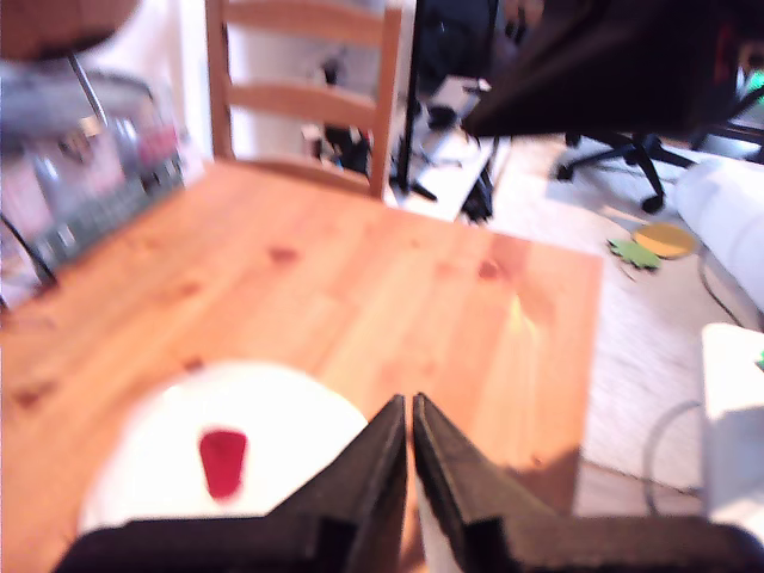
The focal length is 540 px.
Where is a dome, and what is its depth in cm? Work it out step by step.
Position in the image: (227, 478)
Endpoints: (202, 461), (242, 467)
Span in pixels = √((242 − 202)² + (467 − 461)²) = 40 px
Real span ≈ 2.2 cm
Depth = focal length × real span / span in pixels = 540 × 2.2 / 40 = 29.7 cm
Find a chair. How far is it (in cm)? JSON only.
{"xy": [305, 90], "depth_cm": 82.3}
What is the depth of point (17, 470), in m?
0.386
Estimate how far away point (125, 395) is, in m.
0.444
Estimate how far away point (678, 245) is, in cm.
205.6
